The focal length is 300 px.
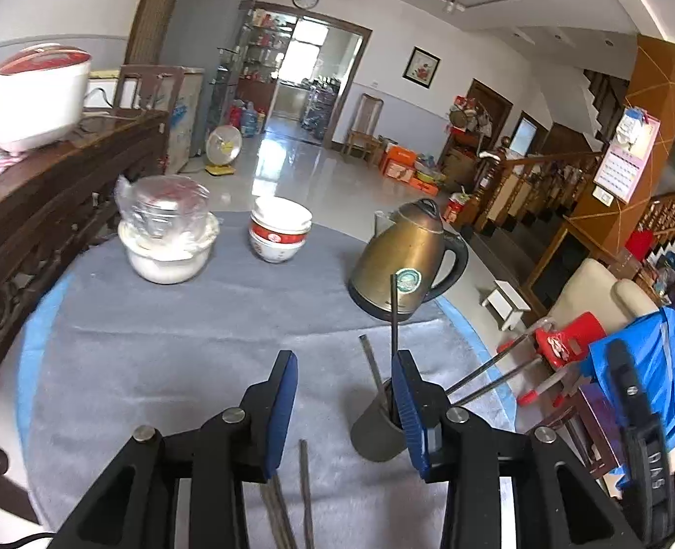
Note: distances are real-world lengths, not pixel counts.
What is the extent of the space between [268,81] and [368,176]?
2056 mm

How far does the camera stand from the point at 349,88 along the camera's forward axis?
3.914 m

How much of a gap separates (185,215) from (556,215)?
12.714ft

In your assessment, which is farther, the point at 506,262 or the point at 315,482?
the point at 506,262

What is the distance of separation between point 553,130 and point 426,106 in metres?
2.780

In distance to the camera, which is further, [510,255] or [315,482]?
[510,255]

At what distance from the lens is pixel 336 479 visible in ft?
1.006

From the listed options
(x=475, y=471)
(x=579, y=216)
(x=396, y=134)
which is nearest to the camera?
(x=475, y=471)

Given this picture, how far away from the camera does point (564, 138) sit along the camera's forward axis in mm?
4022

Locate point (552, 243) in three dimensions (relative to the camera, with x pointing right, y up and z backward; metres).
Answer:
(1.649, 0.246, -1.892)

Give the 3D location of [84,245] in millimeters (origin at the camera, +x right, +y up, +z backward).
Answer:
(-530, 64, -467)

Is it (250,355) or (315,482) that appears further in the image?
(250,355)

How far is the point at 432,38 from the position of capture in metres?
3.427

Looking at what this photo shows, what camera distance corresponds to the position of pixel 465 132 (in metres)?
4.446

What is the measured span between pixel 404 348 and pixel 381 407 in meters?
0.247

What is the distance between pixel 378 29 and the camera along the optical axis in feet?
10.918

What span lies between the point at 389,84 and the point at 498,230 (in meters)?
2.785

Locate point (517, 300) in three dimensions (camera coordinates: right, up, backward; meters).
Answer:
(1.244, -0.174, -1.830)

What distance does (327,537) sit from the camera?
24.0 cm

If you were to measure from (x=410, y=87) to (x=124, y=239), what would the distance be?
4.775m

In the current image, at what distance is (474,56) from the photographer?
359.7cm

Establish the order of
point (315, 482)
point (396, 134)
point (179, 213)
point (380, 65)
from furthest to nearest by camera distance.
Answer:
point (396, 134)
point (380, 65)
point (179, 213)
point (315, 482)

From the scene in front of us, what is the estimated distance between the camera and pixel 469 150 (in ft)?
15.093
